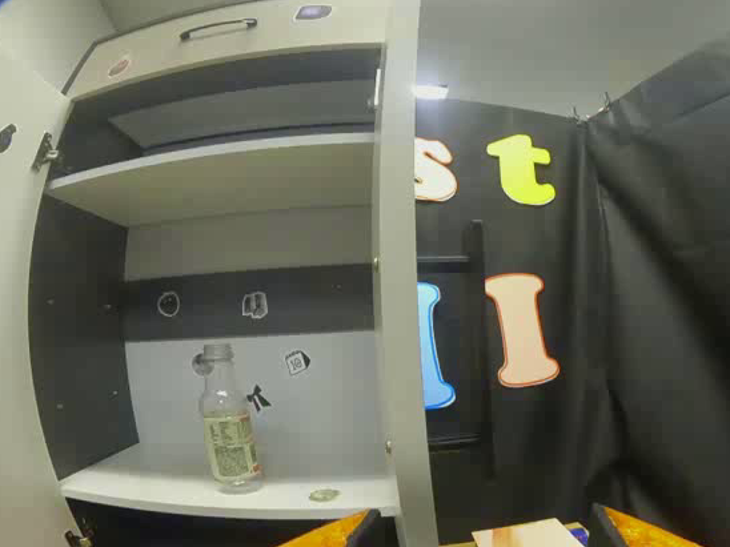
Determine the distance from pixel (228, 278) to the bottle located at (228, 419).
267 millimetres

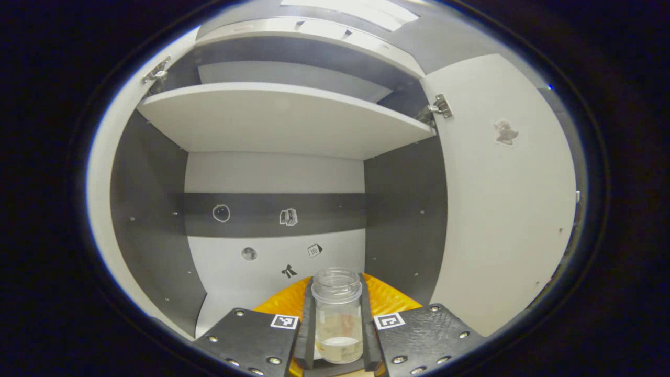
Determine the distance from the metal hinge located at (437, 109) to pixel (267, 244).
501 millimetres

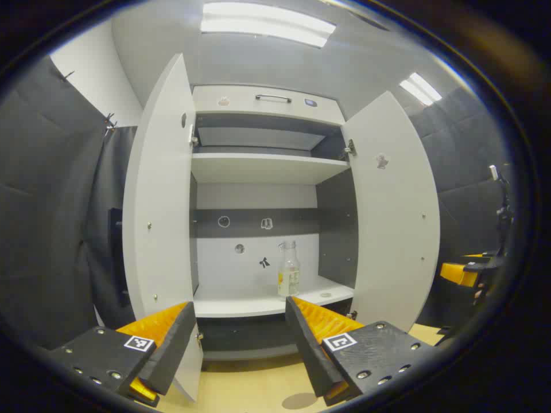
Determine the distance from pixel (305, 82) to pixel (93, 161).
348 millimetres

